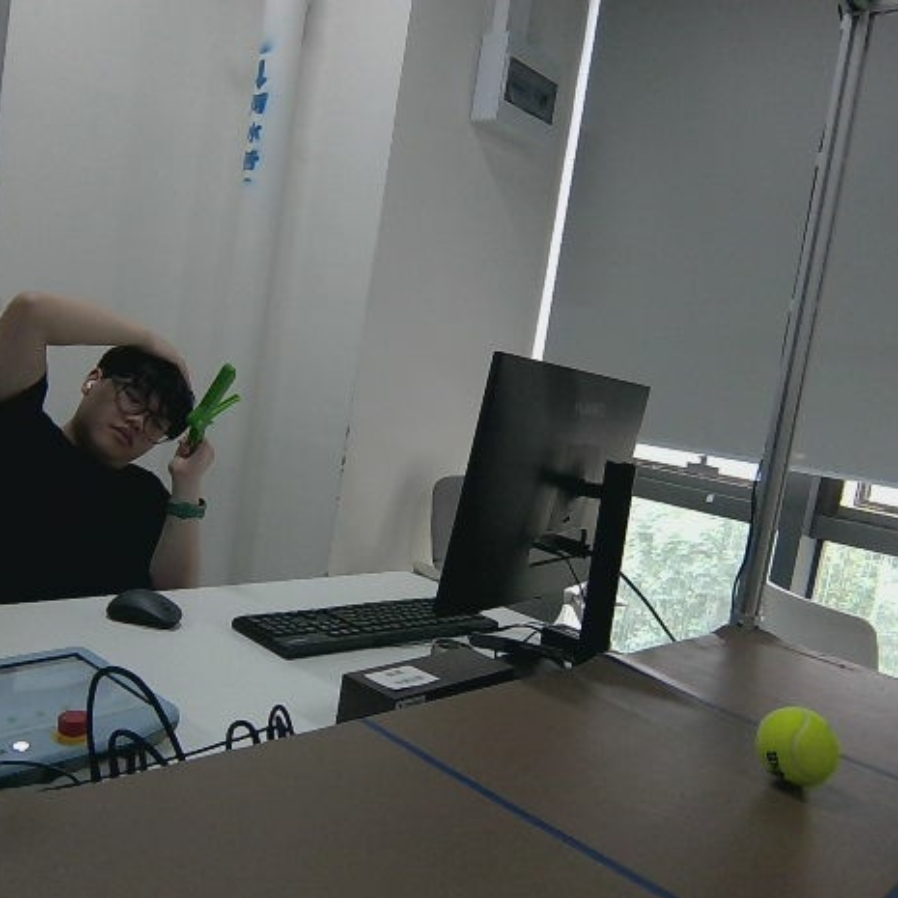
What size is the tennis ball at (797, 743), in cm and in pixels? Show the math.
Physical size ≈ 6.5 cm
Edges: (797, 707), (797, 785)
Size in pixels = 785 - 707 = 78 px
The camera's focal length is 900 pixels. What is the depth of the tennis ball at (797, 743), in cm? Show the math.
Distance = focal length × physical size / size in pixels = 900 × 6.5 / 78 = 75.0 cm
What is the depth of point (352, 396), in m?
2.432
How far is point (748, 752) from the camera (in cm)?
85.9
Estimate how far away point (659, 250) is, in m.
2.785
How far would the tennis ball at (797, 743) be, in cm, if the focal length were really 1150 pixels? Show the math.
Distance = focal length × physical size / size in pixels = 1150 × 6.5 / 78 = 95.8 cm
